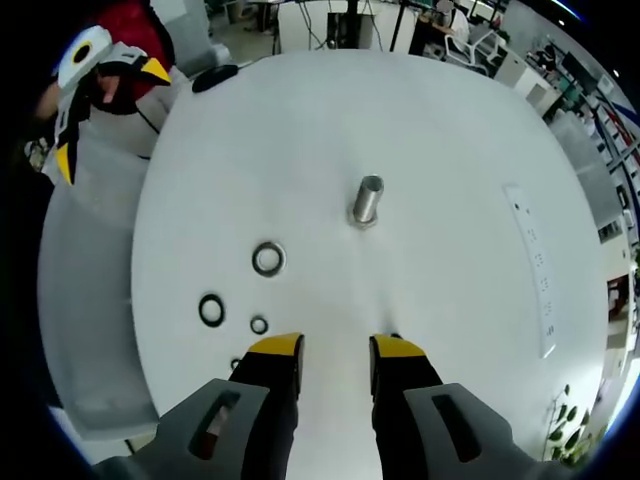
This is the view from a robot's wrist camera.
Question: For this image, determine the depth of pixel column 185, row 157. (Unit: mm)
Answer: Roughly 244 mm from the viewpoint.

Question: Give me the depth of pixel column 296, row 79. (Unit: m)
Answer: It's about 0.297 m away.

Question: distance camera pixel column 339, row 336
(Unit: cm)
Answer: Roughly 18.4 cm from the viewpoint.

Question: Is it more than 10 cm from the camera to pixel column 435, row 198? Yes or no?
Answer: Yes

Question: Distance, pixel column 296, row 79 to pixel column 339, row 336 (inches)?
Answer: ~16.0 in

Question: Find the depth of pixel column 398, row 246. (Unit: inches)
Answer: It's roughly 8.3 in from the lens.

